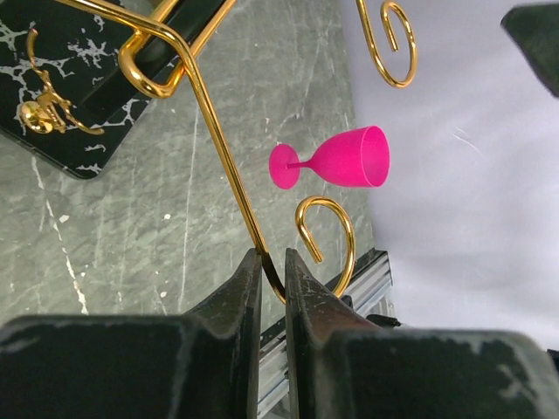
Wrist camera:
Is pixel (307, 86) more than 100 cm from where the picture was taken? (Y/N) N
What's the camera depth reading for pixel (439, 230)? Somewhere near 73.8 cm.
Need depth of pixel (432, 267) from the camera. Close to 77.3 cm.
